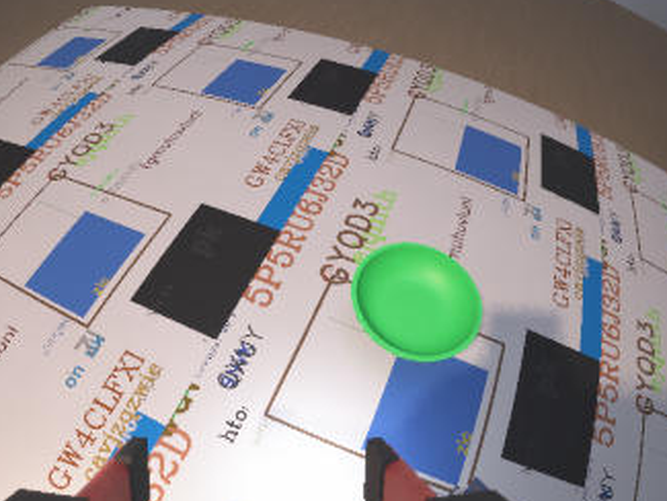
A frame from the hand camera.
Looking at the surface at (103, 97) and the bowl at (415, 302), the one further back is the surface at (103, 97).
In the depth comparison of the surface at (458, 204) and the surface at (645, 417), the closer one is the surface at (645, 417).
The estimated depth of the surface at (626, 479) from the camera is 22.0 centimeters.
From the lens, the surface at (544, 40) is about 215.8 centimeters away.
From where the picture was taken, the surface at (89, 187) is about 30.9 centimeters away.
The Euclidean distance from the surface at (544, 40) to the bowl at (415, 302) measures 250.3 centimeters.
